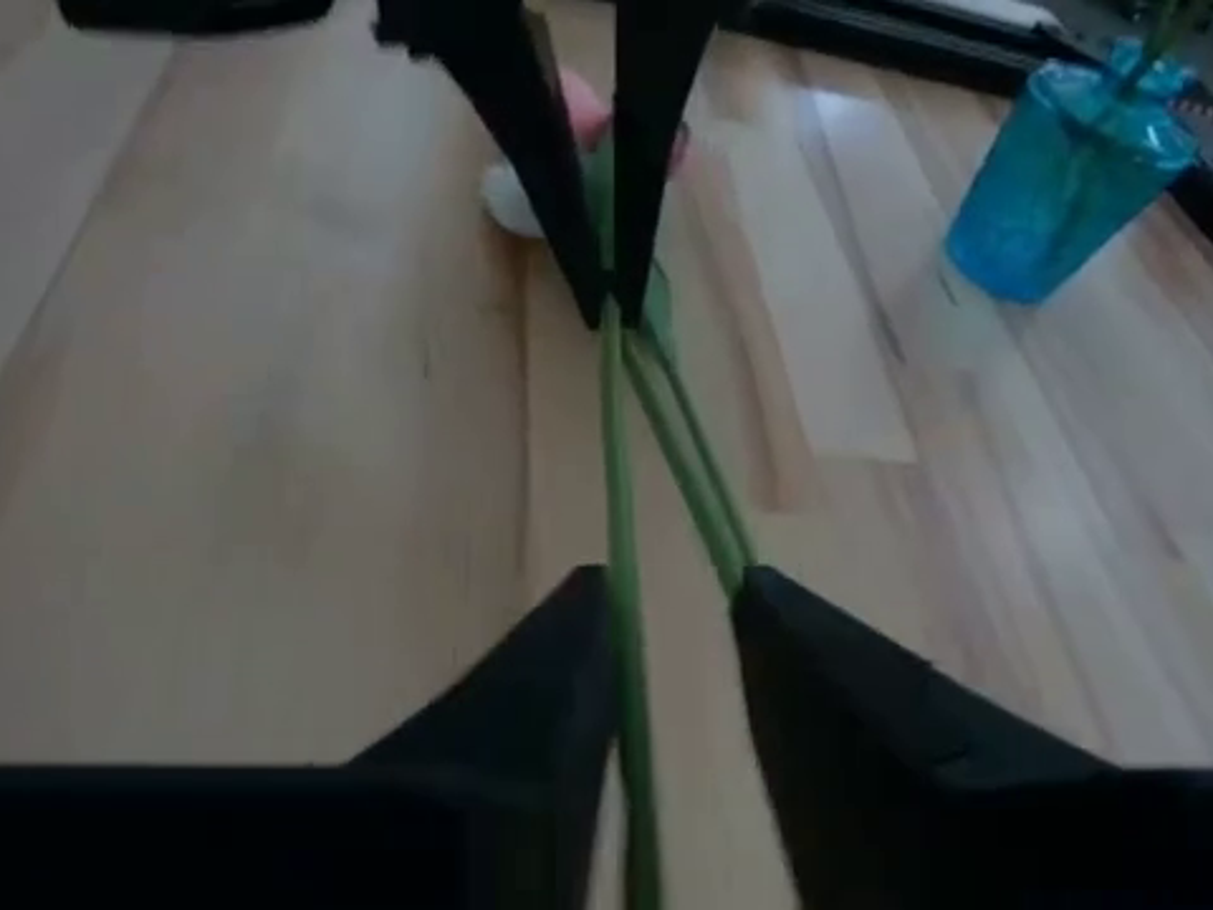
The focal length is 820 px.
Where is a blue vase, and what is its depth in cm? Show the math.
Location: (1092, 147)
Edges: (1014, 110), (1125, 220)
Size in the image = sqrt((1125 - 1014)**2 + (220 - 110)**2) = 156 px
Actual size ~ 6.2 cm
Distance = focal length * actual size / size in the image = 820 * 6.2 / 156 = 32.6 cm
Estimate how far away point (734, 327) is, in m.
0.297
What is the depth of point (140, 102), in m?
0.290
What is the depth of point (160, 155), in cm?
27.6
